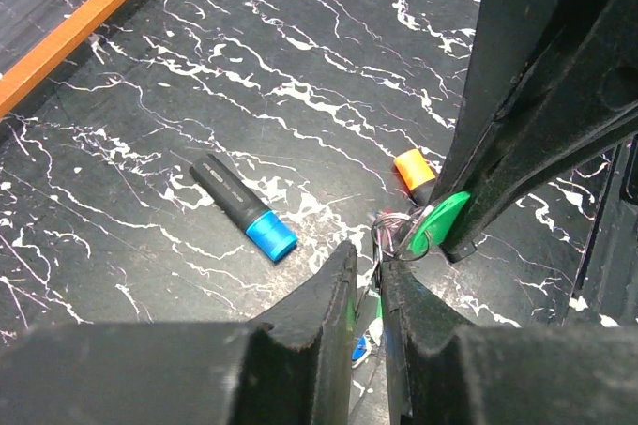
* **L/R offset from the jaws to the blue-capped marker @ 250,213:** Left 9 cm
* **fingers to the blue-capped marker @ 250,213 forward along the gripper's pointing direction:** 11 cm
